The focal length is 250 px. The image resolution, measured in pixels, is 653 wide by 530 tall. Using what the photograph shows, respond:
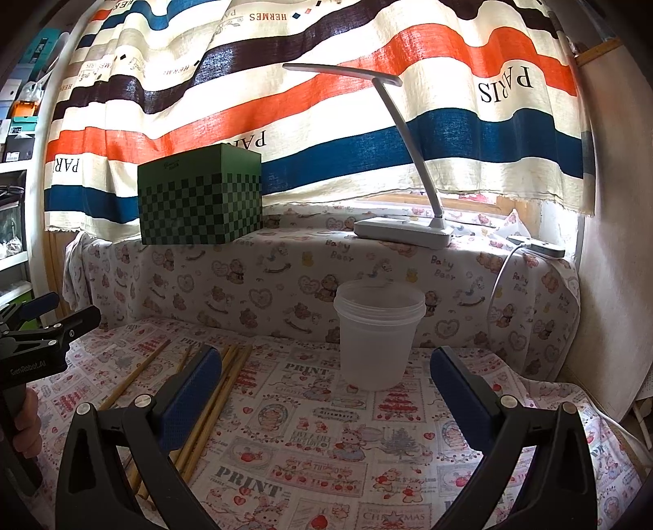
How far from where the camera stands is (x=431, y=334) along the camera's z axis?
1.058 ft

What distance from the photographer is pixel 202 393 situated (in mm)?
81

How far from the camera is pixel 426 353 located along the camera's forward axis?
12.52 inches

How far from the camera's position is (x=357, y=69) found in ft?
0.919

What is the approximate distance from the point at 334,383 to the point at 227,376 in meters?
0.125

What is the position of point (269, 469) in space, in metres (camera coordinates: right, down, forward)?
(-0.045, 0.154, 0.151)

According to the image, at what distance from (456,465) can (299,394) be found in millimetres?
176

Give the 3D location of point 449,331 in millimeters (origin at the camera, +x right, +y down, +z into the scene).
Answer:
(172, 79, 316)

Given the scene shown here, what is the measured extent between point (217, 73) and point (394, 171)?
1.146 ft

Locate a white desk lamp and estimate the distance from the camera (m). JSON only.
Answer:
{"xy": [402, 232], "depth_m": 0.299}

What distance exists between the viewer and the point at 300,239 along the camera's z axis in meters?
0.321

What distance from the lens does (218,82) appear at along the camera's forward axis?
0.995 feet

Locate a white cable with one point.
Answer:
[499,277]

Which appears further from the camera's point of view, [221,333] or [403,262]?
[221,333]

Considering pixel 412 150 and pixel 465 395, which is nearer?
pixel 465 395

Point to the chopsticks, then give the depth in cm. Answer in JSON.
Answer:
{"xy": [229, 379], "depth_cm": 25.8}

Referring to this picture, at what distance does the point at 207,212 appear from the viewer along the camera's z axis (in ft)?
0.967

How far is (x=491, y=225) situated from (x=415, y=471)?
0.409 metres

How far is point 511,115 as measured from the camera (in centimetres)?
21.8

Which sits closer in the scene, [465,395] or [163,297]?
[465,395]

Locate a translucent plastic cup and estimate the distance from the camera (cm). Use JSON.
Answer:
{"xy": [378, 338], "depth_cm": 22.9}
